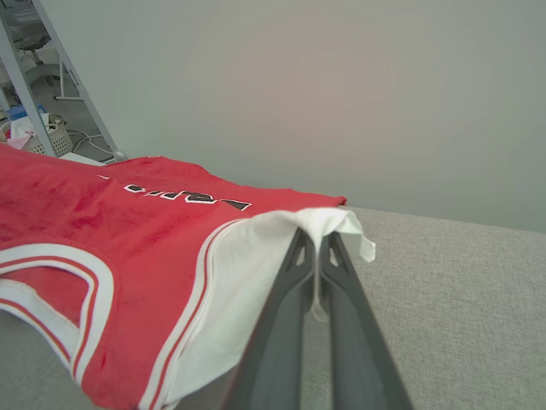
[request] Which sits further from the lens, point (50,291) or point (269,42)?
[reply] Point (269,42) is further away.
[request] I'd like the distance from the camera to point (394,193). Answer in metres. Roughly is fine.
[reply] Around 0.53 m.
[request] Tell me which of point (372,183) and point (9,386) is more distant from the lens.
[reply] The more distant is point (372,183).
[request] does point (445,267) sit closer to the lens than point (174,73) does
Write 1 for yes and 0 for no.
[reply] 1
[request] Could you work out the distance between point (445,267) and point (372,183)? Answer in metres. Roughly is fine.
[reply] approx 0.31 m
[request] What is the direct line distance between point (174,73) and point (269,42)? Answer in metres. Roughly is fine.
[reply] My estimate is 0.22 m.
